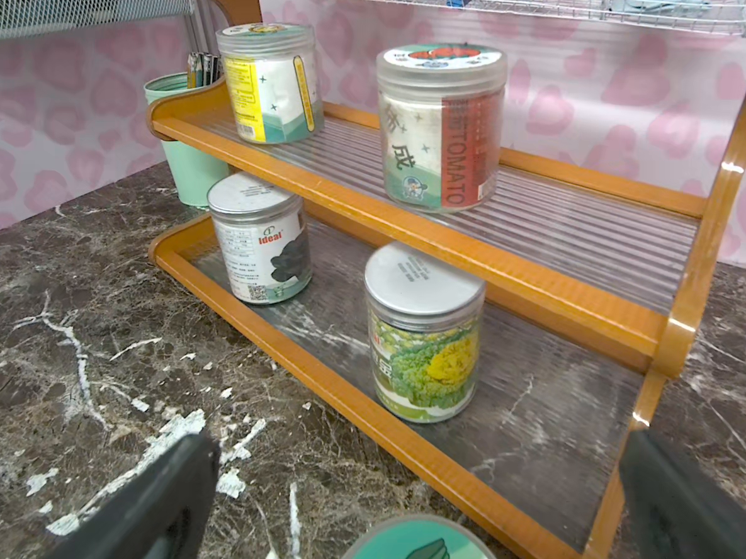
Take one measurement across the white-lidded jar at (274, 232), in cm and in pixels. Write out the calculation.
Real size ≈ 7.9 cm
Endpoints: (220, 247), (304, 224)
Size in pixels = sqrt((304 - 220)^2 + (247 - 224)^2) = 87 px
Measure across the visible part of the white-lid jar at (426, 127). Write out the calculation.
Real size ≈ 7.7 cm
Endpoints: (381, 127), (501, 127)
Size in pixels = 501 - 381 = 120 px
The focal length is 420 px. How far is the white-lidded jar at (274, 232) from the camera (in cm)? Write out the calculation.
Distance = focal length * real size / size in pixels = 420 * 7.9 / 87 = 38.1 cm
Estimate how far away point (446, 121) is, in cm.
25.2
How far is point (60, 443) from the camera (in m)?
0.32
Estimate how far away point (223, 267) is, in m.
0.49
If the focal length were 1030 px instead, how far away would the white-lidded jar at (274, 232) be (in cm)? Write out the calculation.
Distance = focal length * real size / size in pixels = 1030 * 7.9 / 87 = 93.5 cm
